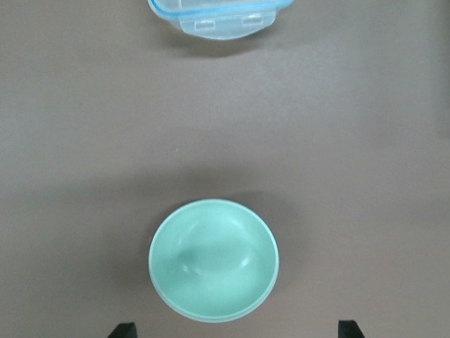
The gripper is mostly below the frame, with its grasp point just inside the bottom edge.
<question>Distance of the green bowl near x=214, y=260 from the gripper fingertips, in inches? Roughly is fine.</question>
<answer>9 in</answer>
